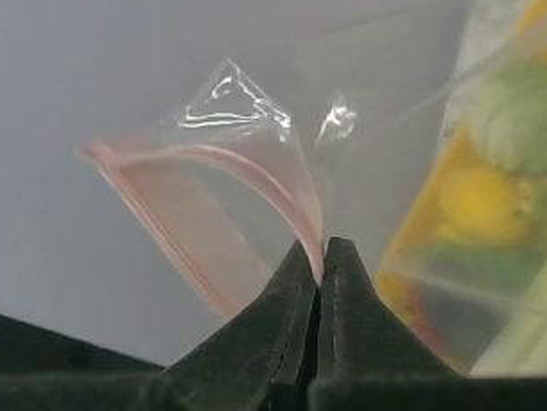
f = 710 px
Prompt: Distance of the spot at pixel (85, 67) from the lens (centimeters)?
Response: 67.2cm

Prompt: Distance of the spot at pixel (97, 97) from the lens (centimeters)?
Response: 68.2cm

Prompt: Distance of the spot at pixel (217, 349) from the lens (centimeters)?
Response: 8.9cm

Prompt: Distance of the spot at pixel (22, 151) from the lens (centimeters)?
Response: 67.0cm

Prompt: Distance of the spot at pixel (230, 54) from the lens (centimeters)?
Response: 71.3cm

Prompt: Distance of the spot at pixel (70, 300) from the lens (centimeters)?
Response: 71.1cm

